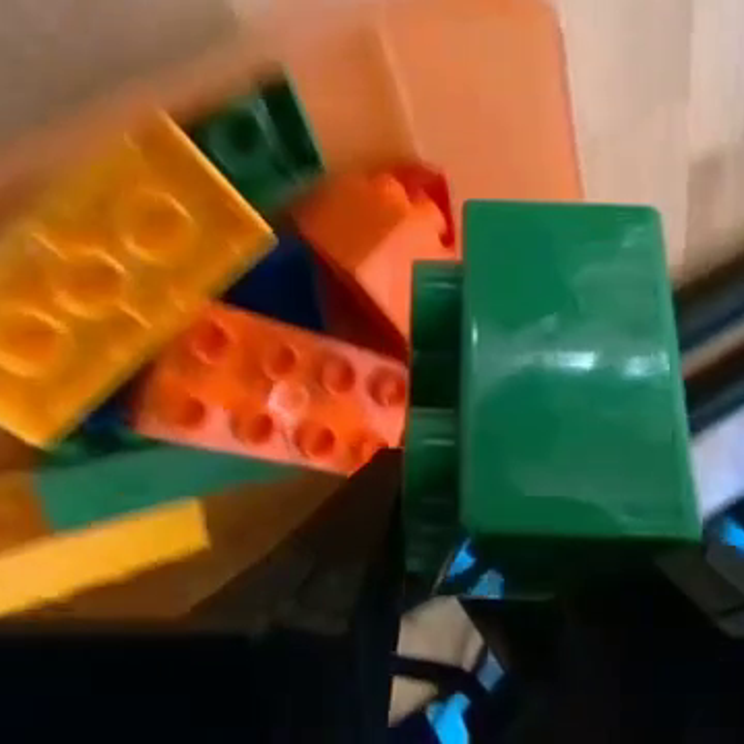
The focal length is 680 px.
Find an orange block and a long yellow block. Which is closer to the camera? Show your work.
Orange block: pixel (277, 389), depth ≈ 15.3 cm
Long yellow block: pixel (81, 261), depth ≈ 12.4 cm
Depths: 12.4 < 15.3
Closer: long yellow block
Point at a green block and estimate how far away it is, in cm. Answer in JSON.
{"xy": [563, 373], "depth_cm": 7.2}
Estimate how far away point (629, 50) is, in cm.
21.1
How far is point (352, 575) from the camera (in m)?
0.064
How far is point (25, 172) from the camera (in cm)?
15.3
